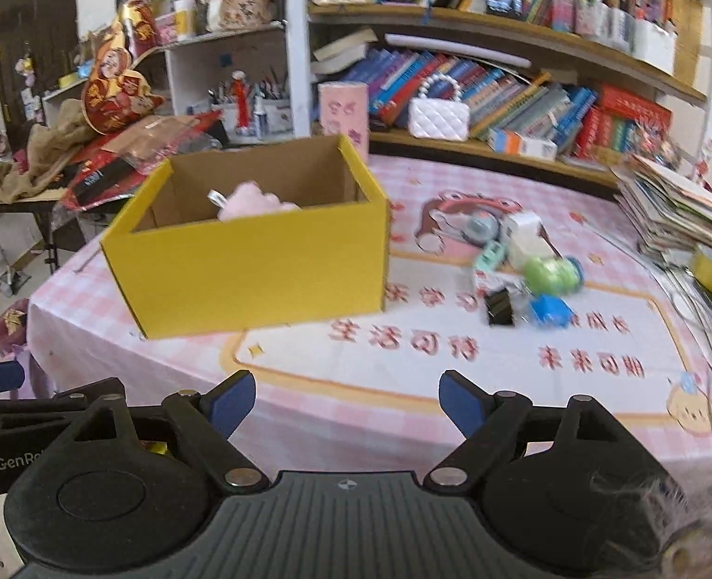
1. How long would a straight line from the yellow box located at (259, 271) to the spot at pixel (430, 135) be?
21.8 in
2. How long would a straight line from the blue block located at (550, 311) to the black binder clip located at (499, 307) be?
2.1 in
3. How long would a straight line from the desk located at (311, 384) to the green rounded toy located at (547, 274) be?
10.3 in
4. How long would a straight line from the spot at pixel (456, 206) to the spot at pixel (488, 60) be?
15.4 in
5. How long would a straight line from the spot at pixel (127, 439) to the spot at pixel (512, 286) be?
14.4 in
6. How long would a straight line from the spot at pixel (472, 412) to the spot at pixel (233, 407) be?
3.1 in
